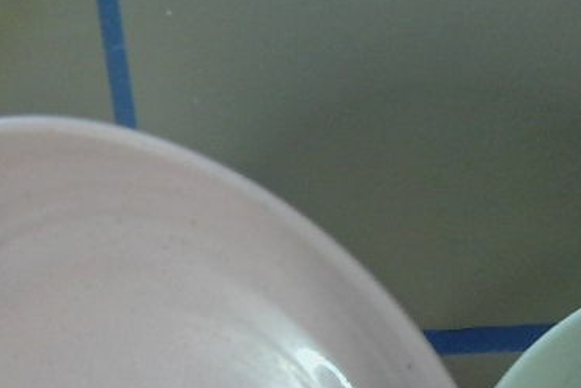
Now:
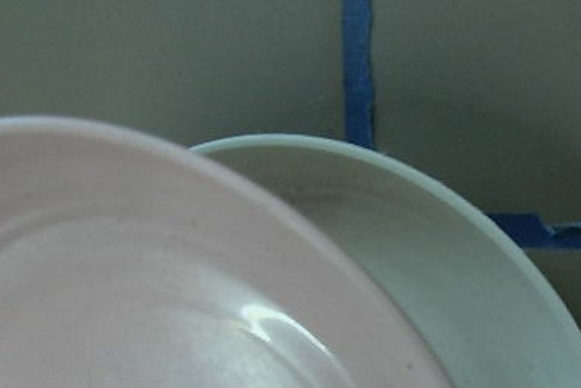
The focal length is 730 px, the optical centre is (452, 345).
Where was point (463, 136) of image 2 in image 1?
out of view
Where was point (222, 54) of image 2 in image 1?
out of view
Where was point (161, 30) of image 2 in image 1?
[570, 159]
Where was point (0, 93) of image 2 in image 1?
[382, 222]
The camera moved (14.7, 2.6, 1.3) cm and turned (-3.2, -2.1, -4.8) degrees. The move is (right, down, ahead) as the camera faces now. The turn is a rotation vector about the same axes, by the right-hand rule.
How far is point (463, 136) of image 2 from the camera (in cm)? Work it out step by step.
Match in image 1: out of view, so can't triangulate
Depth ≈ 20.8 cm
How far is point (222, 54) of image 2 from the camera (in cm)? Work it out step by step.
Match in image 1: out of view, so can't triangulate
Depth ≈ 22.6 cm
